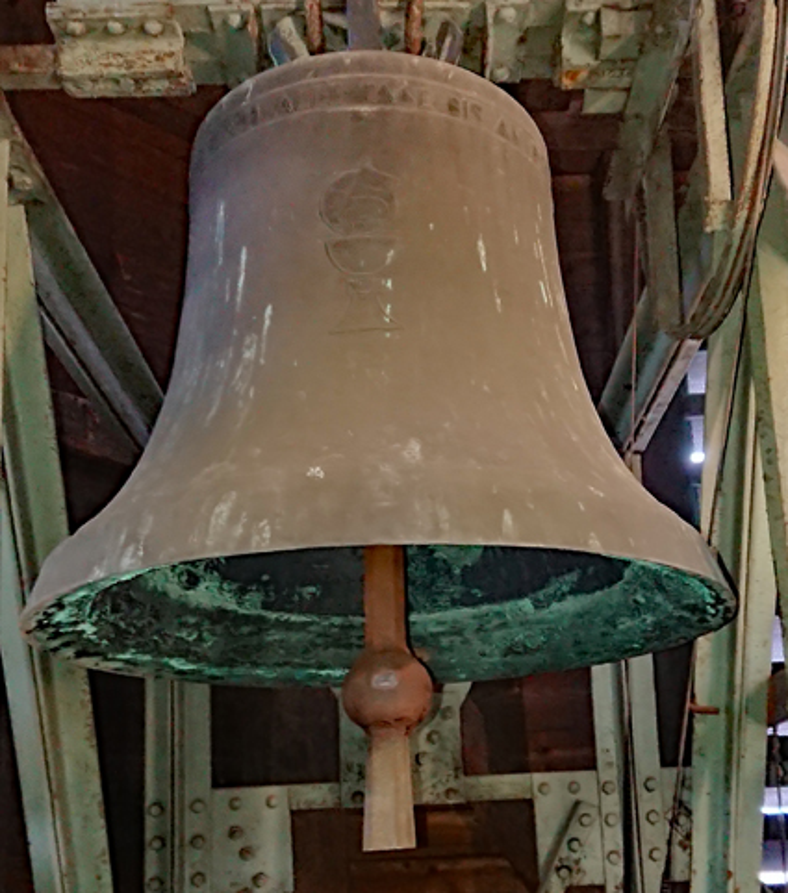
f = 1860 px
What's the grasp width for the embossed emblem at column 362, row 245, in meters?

0.11 m

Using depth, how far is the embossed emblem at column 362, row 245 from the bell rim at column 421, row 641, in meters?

0.92 m

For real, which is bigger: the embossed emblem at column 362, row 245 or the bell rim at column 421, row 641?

the bell rim

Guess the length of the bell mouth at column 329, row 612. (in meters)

1.30 m

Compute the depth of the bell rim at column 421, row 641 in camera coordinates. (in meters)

3.54 m

